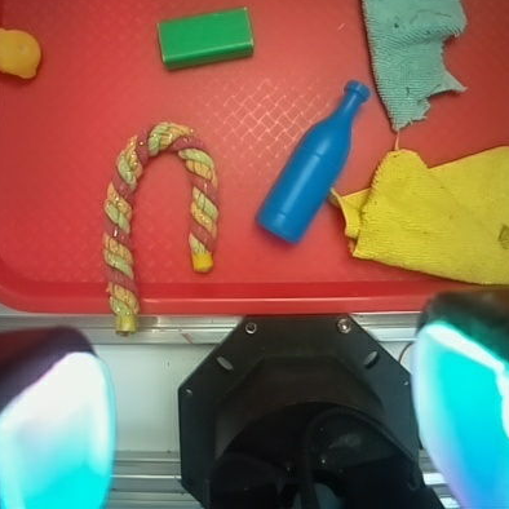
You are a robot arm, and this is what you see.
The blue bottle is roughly 3.1 cm across.
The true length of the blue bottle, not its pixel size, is 10.9 cm.
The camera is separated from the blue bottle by 25.6 cm.
